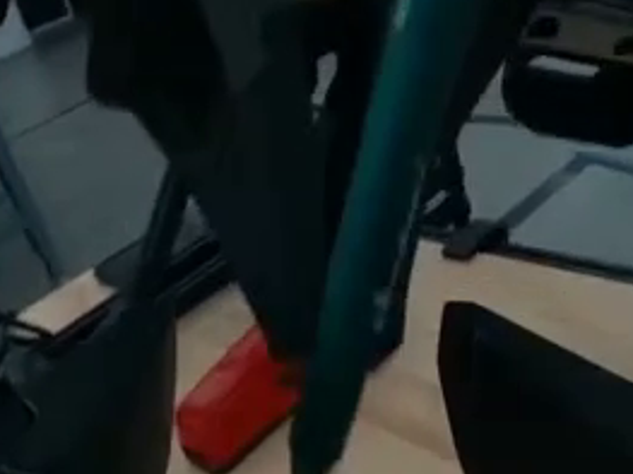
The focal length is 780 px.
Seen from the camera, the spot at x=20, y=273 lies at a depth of 103.6in.
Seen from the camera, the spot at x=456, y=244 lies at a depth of 26.4in.
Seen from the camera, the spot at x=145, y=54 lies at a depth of 5.5in.
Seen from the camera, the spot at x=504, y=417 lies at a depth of 3.5in.
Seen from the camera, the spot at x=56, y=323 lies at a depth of 28.9in.
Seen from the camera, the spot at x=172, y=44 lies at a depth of 5.4in.
